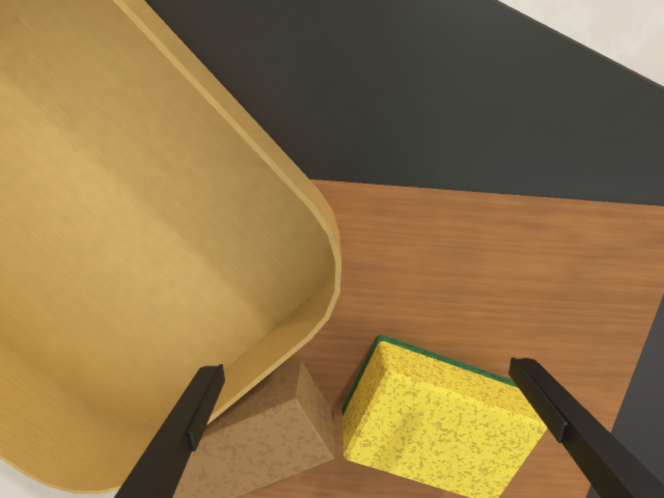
Is it point [629, 61] or the tray @ [137, 239] that's closer to the camera?
the tray @ [137, 239]
Is it the sponge @ [438, 420] or point [73, 366] that's closer to the camera?
the sponge @ [438, 420]
Camera-to-box @ [261, 438] range?
about 0.172 meters
